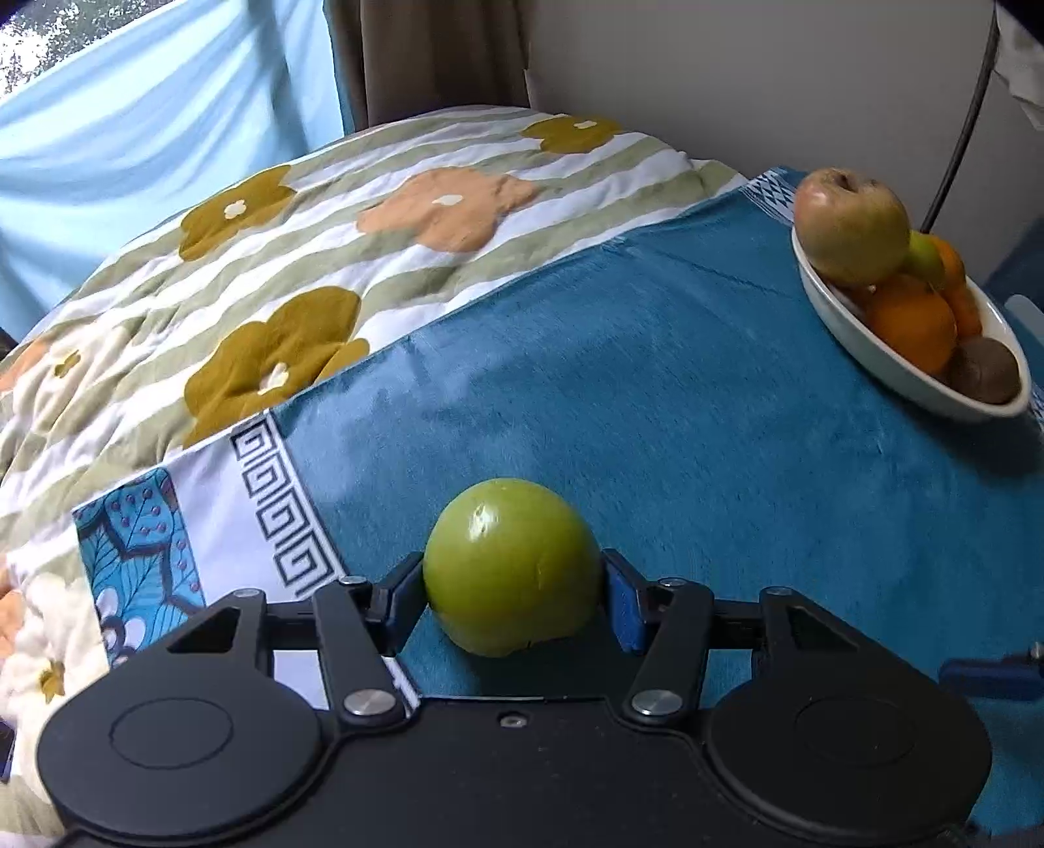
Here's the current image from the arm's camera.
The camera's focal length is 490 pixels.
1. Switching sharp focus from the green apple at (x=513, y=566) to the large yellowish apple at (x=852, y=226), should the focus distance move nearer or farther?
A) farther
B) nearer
A
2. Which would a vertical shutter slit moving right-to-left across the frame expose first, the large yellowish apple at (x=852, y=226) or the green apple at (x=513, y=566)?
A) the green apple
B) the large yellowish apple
B
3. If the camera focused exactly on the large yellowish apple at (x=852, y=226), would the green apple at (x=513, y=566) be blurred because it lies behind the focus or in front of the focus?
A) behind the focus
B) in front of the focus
B
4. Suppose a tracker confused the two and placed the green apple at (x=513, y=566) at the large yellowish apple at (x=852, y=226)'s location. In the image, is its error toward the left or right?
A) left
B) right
B
